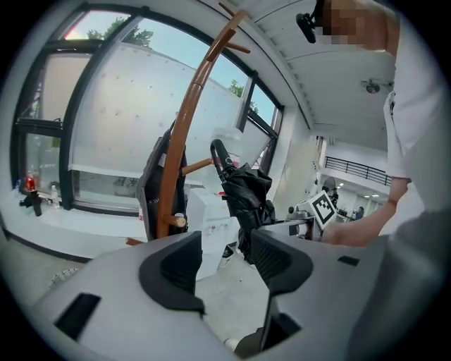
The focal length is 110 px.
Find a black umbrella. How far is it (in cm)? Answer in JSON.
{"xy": [246, 186], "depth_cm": 20.7}
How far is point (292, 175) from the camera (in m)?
1.503
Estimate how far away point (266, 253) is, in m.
0.075
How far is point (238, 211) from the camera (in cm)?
20.1
